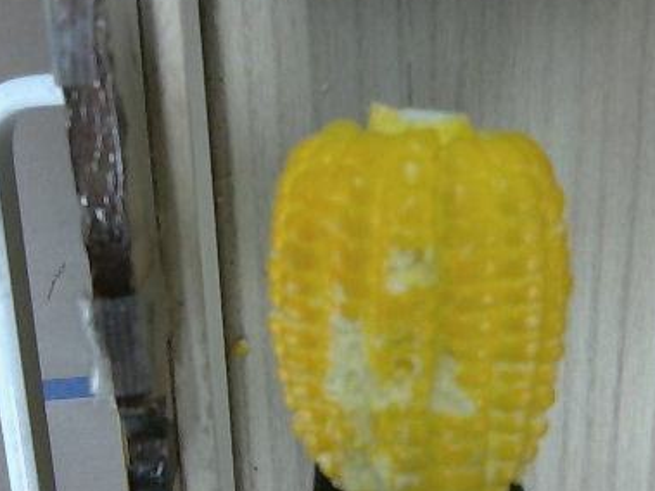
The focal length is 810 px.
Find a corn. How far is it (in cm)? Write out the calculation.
Location: (420, 315)
Edge pixels: (272, 346), (557, 375)
Span in pixels = √((557 - 272)² + (375 - 346)²) = 286 px
Physical span ≈ 4.3 cm
Depth = focal length × physical span / span in pixels = 810 × 4.3 / 286 = 12.2 cm
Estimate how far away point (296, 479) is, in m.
0.215
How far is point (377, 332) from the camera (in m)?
0.114
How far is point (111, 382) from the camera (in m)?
0.141
